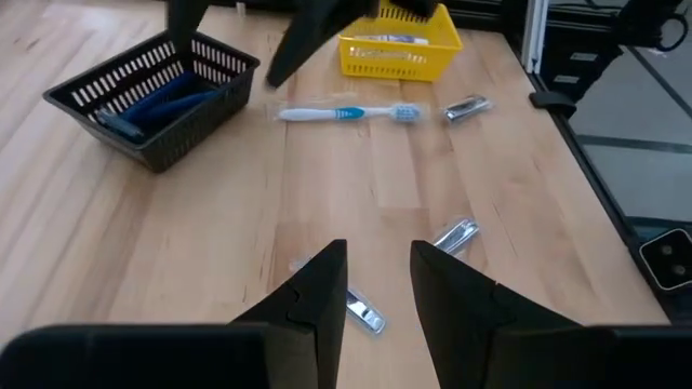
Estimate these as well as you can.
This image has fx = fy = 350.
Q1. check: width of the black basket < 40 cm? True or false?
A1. true

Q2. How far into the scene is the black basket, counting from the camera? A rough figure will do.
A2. It's about 35 cm away.

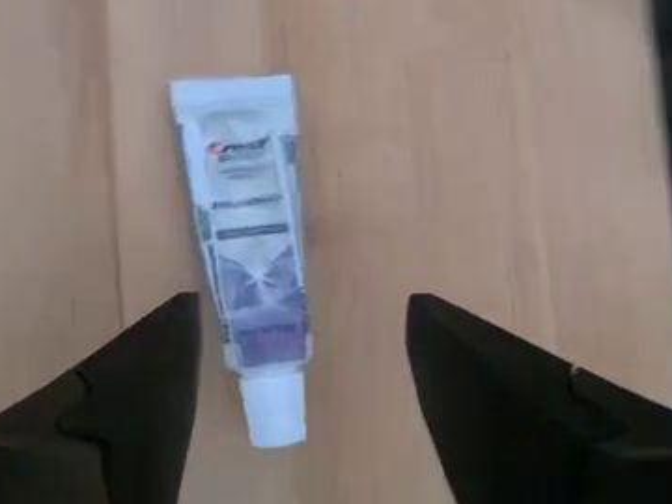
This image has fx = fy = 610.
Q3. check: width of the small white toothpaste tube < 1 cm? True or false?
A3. false

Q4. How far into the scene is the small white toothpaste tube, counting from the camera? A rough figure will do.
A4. It's about 17 cm away.

